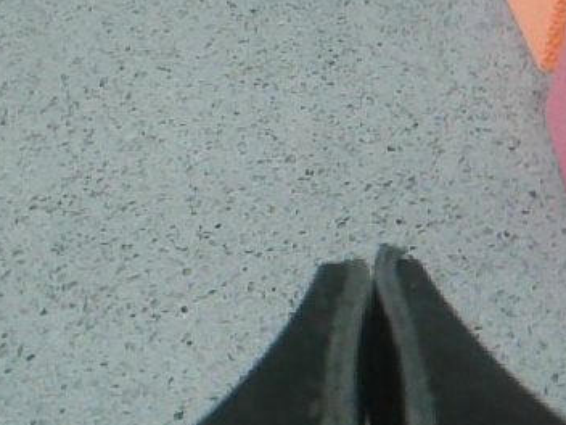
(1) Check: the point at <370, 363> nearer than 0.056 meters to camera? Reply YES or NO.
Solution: NO.
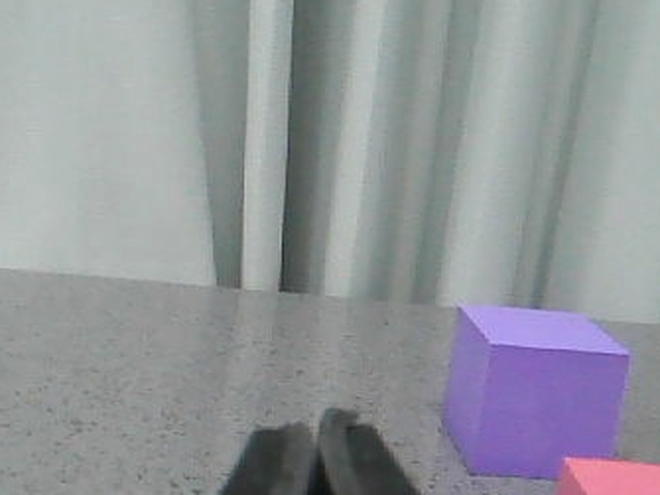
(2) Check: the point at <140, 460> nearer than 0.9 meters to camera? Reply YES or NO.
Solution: YES.
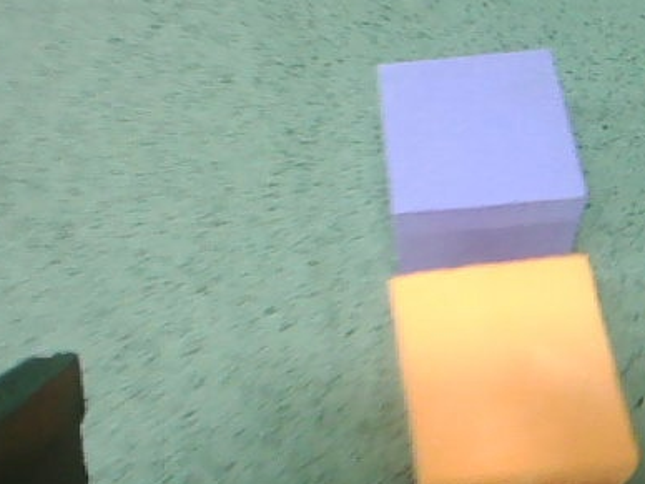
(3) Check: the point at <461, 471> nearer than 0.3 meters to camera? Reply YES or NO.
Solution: YES.
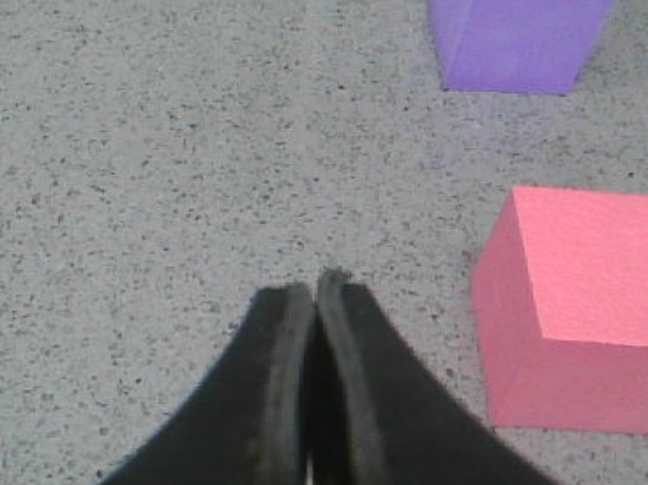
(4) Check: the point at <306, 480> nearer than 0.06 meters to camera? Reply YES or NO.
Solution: NO.
